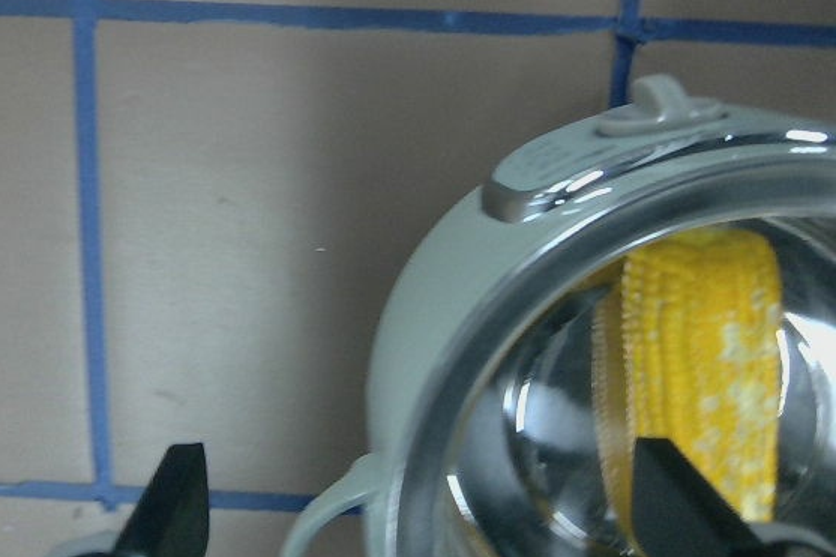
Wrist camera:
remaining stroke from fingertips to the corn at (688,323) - 0.08 m
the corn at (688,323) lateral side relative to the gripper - right
